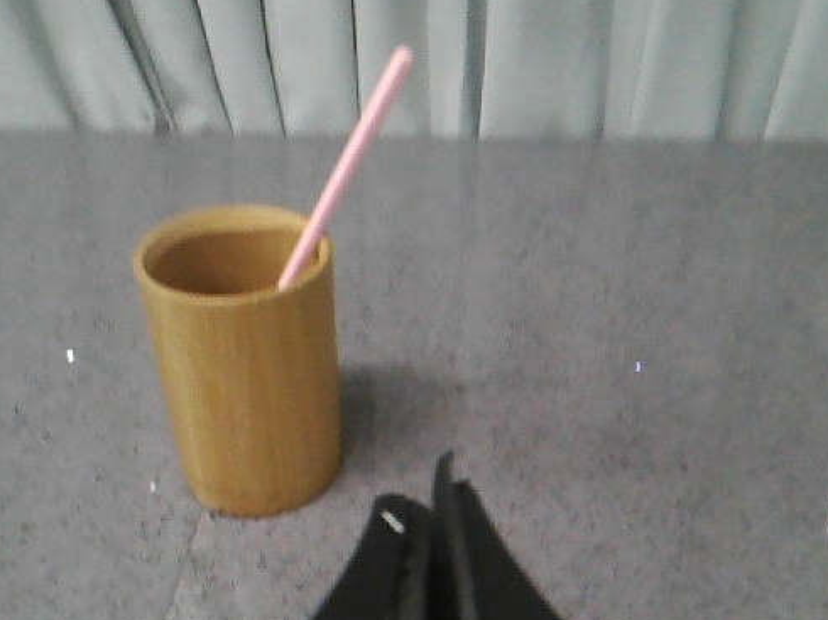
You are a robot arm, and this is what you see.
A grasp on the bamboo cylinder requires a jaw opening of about 7.6cm.
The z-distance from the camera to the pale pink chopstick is 34.3cm.
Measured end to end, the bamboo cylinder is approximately 14.5cm.
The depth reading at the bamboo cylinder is 33.8cm.
